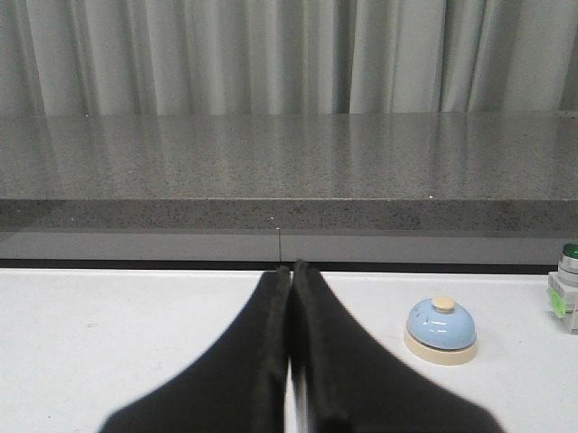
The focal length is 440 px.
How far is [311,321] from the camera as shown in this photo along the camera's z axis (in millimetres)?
89

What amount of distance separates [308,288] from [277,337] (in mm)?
24

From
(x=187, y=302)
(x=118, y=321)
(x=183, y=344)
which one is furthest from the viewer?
(x=187, y=302)

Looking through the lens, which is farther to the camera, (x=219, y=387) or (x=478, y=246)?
(x=478, y=246)

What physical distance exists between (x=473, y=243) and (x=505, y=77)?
75.8 cm

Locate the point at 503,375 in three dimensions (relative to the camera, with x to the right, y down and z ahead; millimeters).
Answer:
(179, 150, 374)

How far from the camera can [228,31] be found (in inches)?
42.89

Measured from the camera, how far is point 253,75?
1.137m

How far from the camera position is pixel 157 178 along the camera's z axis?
61.2 centimetres

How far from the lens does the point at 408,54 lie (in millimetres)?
1056

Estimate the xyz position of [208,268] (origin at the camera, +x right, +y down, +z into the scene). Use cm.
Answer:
(-10.5, 9.2, 56.9)

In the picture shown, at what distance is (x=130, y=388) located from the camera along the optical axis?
0.372 meters

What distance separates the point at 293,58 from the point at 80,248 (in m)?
0.735

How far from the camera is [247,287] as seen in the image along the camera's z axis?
51.8 cm

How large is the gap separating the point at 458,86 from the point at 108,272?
0.885 meters

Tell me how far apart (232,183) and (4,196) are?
28.0 centimetres

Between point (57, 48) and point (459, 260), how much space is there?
107.4 cm

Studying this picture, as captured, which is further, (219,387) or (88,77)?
(88,77)

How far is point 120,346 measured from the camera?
423mm

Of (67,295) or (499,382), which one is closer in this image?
(499,382)

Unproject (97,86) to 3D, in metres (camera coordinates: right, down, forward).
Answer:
(-0.494, -0.285, 1.150)

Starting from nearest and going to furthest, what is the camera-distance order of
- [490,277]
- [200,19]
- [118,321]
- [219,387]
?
[219,387], [118,321], [490,277], [200,19]

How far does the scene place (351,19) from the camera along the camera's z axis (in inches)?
41.55
